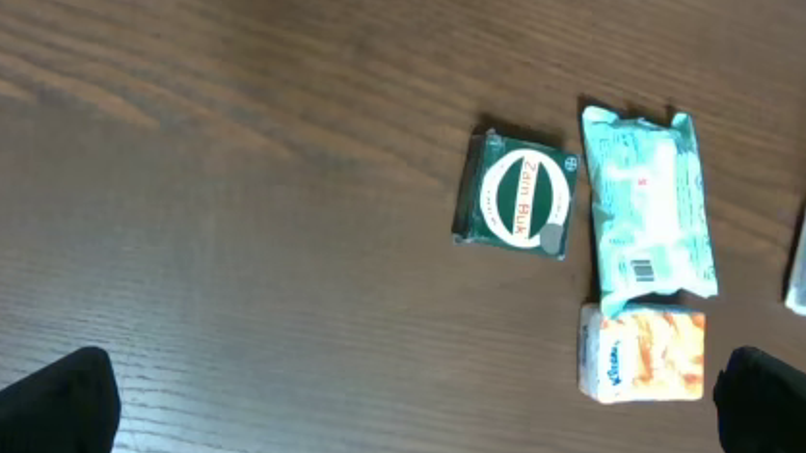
teleop check: sideways distance from claw to the dark green packet seen at x=519, y=174?
Options: left by 6 centimeters | right by 6 centimeters
right by 6 centimeters
gripper pushed 40 centimeters where it points... still short of the dark green packet seen at x=519, y=174?
Options: Yes | No
No
How much lateral travel brings the tool tip in line with the small blue-green packet seen at x=648, y=216?
Options: right by 14 centimeters | left by 14 centimeters
right by 14 centimeters
How much further along its pointing direction must the tool tip go to reach the level of the small blue-green packet seen at x=648, y=216?
Options: 13 centimeters | 25 centimeters | 6 centimeters | 3 centimeters
25 centimeters
